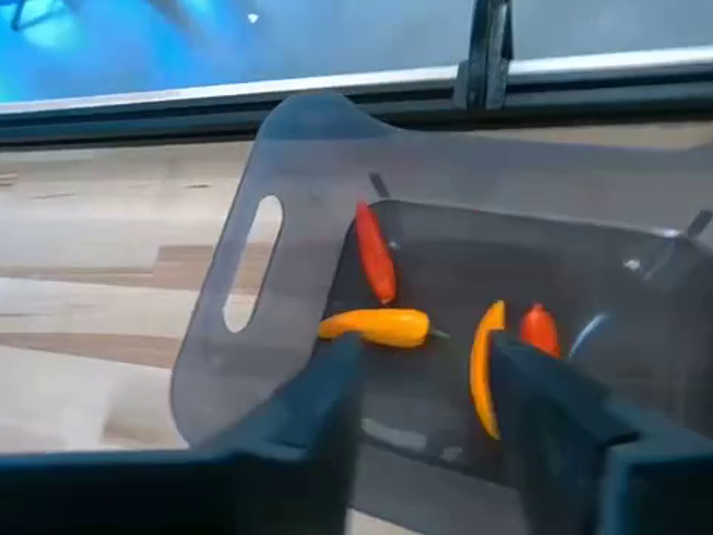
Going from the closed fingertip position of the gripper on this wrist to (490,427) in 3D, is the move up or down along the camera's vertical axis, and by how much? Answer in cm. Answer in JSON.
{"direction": "down", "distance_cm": 4.8}

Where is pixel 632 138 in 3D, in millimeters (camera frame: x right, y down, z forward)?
(131, -61, 220)

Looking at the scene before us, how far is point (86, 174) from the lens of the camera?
342mm

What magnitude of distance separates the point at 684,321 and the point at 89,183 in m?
0.359

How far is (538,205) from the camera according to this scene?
0.230m

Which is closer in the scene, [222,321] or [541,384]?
[541,384]

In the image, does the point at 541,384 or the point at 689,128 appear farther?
the point at 689,128

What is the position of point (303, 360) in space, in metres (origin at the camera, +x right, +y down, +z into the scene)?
(-0.026, 0.047, 0.245)

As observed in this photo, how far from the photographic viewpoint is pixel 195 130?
311mm

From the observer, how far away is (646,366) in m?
0.193

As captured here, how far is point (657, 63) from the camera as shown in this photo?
217 millimetres

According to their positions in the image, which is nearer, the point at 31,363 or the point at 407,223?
the point at 407,223

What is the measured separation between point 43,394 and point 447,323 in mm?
241

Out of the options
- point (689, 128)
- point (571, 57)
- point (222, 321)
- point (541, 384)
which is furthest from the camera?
point (571, 57)

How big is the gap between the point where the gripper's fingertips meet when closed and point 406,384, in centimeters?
12.2

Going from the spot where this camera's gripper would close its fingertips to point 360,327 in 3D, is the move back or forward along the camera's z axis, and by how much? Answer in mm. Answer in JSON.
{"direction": "forward", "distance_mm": 121}

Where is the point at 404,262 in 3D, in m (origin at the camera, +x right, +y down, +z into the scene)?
(0.025, -0.003, 0.244)

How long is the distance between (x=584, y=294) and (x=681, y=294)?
0.128ft

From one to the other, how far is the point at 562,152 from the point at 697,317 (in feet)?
0.316

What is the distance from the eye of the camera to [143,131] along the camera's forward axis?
1.068 feet

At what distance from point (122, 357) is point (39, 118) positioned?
0.201 metres

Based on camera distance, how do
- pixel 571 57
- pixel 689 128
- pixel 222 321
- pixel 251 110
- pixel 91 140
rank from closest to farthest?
pixel 222 321 < pixel 689 128 < pixel 571 57 < pixel 251 110 < pixel 91 140

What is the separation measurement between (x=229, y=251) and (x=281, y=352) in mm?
82

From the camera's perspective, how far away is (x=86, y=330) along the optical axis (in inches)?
11.74

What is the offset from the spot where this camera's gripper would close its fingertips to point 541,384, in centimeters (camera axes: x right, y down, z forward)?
(1.2, 0.0, -3.2)

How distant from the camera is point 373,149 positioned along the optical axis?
0.271m

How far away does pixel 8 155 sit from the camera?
37.7cm
